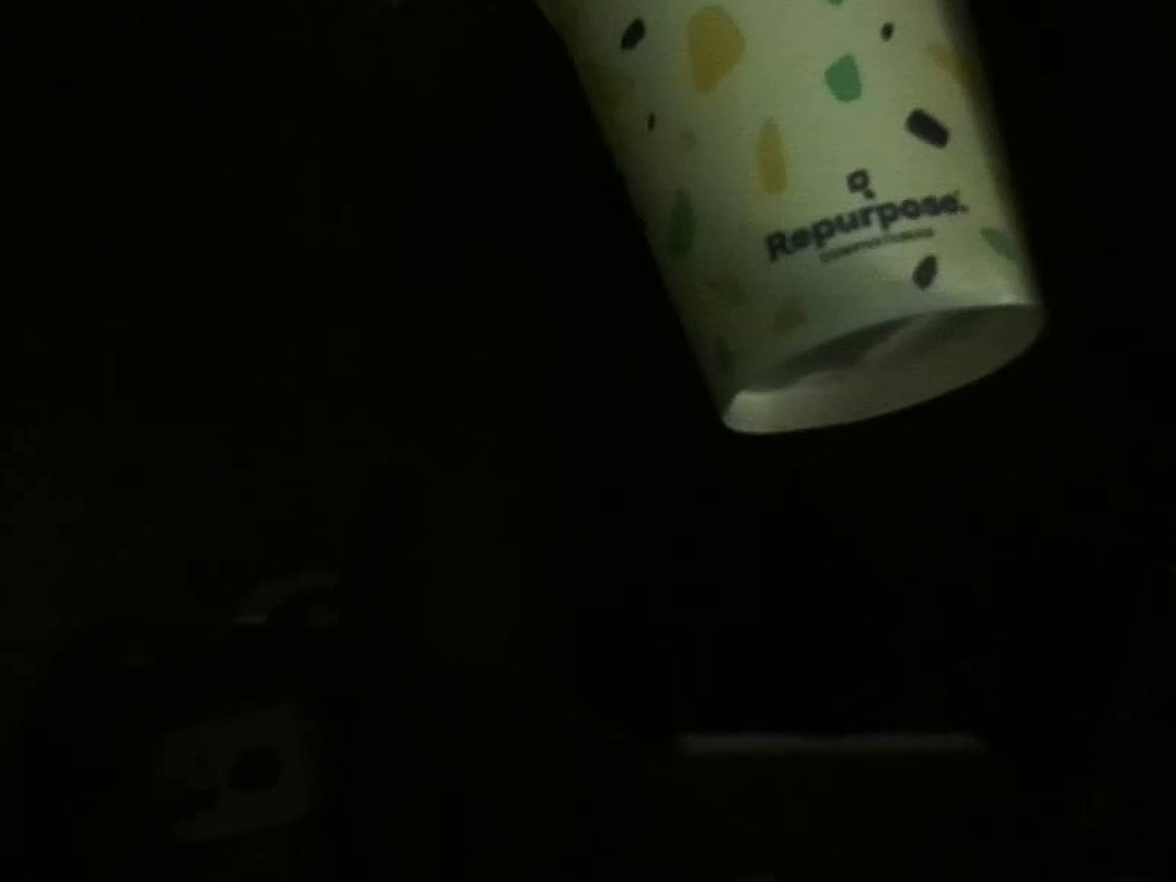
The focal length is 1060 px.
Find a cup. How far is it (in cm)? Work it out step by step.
Location: (796, 133)
Edge pixels: (619, 169), (963, 50)
Span in the image = sqrt((963 - 619)^2 + (169 - 50)^2) = 364 px
True span ≈ 6.7 cm
Distance from the camera = focal length * true span / span in the image = 1060 * 6.7 / 364 = 19.5 cm
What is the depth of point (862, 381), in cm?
21.4
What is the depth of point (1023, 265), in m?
0.183
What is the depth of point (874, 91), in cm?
18.5
